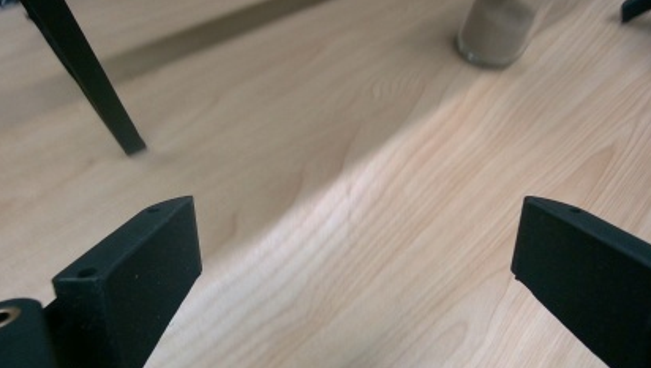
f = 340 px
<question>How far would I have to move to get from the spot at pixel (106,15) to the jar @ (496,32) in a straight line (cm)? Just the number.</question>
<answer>36.9</answer>
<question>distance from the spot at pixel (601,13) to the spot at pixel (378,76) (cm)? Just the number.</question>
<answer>29.9</answer>
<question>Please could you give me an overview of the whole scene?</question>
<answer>Two dark gripper jaws reach in from the lower left and lower right over a pale, wood-look surface. A clear, rounded container is partly visible at the top, and a dark, slender leg-like piece stands at the upper left. Part of the surface is in shadow, while a brighter area runs diagonally across it.</answer>
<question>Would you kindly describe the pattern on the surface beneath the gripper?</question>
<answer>It has a light wood-grain pattern with fine streaks running diagonally.</answer>
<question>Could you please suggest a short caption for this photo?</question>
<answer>Gripper jaws over a wooden surface</answer>
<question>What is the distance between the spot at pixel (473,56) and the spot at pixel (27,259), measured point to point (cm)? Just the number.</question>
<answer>36.1</answer>
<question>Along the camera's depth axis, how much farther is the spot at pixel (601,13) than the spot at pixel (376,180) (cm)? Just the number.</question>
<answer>15.7</answer>
